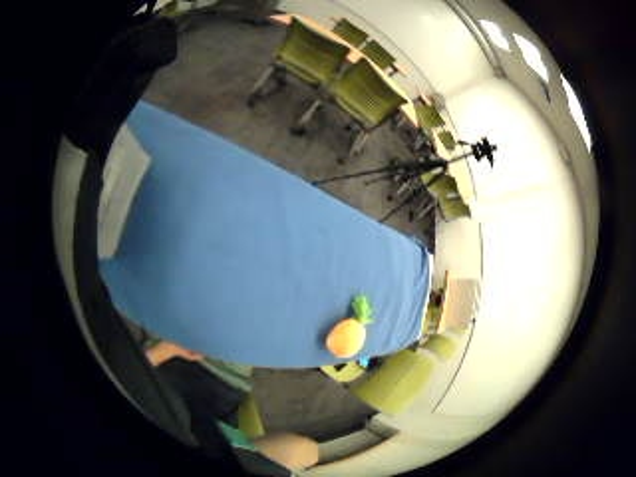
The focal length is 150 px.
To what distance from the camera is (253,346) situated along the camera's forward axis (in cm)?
24.3

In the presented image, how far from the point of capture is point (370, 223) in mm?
480

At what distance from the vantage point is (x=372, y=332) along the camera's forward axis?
0.436 m

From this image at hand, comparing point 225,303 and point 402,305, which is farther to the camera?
point 402,305

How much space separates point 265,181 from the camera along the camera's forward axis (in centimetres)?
30.7

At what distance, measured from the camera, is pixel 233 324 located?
0.232 m

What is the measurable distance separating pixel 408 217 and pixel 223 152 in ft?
7.706

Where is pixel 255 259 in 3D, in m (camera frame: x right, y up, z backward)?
(-0.134, -0.059, -0.278)

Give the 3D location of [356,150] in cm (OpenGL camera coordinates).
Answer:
(38.2, 90.1, -155.0)

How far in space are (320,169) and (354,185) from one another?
0.424 m

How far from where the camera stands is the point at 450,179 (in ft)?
4.320

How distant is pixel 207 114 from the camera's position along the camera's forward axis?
33.47 inches

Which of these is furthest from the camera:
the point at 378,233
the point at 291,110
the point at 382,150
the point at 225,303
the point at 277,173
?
the point at 382,150

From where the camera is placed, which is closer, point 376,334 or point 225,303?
point 225,303

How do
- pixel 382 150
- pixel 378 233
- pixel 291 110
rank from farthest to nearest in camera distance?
1. pixel 382 150
2. pixel 291 110
3. pixel 378 233

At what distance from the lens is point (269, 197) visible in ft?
1.015

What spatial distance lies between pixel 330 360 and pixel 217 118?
5.609ft

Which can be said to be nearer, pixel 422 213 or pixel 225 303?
pixel 225 303

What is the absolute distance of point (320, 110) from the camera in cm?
148.0

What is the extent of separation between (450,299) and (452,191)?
48.23 inches

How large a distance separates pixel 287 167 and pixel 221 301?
1.148 m

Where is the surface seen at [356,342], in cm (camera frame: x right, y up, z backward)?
(8.3, -27.9, -30.7)

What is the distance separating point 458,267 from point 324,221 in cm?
295.5
